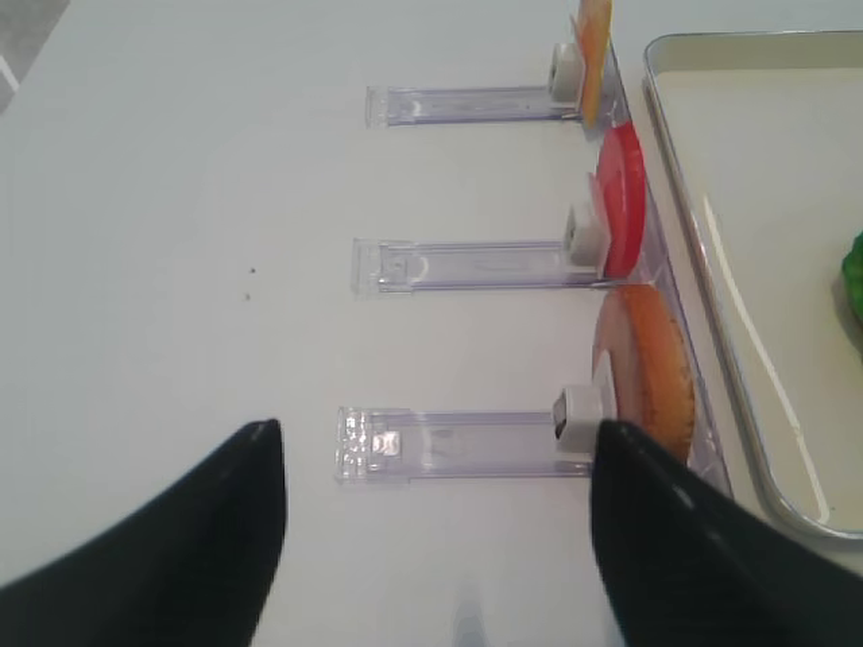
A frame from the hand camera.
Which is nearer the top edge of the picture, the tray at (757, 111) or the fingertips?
the tray at (757, 111)

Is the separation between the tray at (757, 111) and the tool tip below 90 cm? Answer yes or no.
yes

